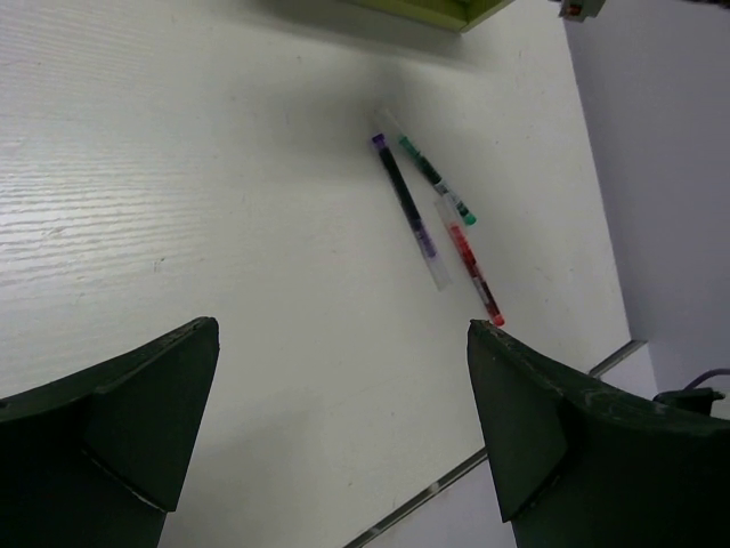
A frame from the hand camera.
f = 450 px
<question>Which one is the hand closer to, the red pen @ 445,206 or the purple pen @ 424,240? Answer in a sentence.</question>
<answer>My pick is the purple pen.</answer>
